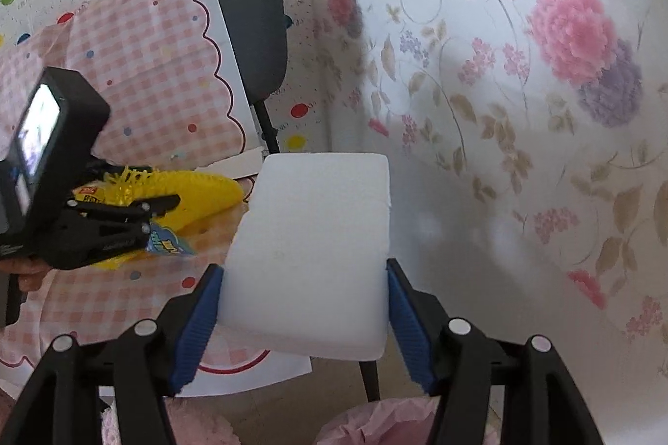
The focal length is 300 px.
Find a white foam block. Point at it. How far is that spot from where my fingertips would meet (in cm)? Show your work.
Where the fingertips would meet: at (302, 278), depth ~ 12.9 cm
White foam block: at (305, 285), depth ~ 10.5 cm
Ahead = object depth - fingertip depth = 10.5 - 12.9 = -2.4 cm
Right of the fingertips ~ 0.1 cm
Down from the fingertips ~ -0.4 cm
Total distance = sqrt(ahead**2 + right**2 + down**2) = sqrt((-2.4)**2 + 0.1**2 + (-0.4)**2) = 2.4 cm
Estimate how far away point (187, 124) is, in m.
0.472
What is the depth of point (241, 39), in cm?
42.6
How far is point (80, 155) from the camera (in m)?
0.132
